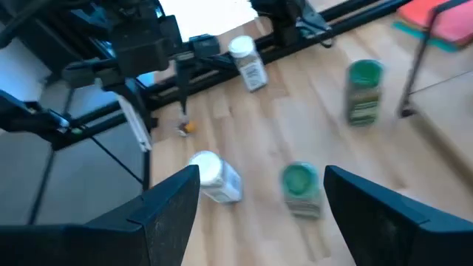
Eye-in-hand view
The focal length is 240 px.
Q: Guess how far the green-labelled jar at <365, 69> is from the lens. Use a full sentence.
A: From the lens, the green-labelled jar at <365, 69> is about 31.5 cm away.
Q: Guess how far the white-capped jar at <242, 47> is from the lens. Use a full sentence.
A: From the lens, the white-capped jar at <242, 47> is about 42.7 cm away.
Q: How long is the white-capped jar at <242, 47> in actual size? Use a full sentence.
A: Lengthwise, the white-capped jar at <242, 47> comes in at around 11.1 cm.
Q: Does the white-capped jar at <242, 47> stretch wider than 2 cm? Yes or no?
A: yes
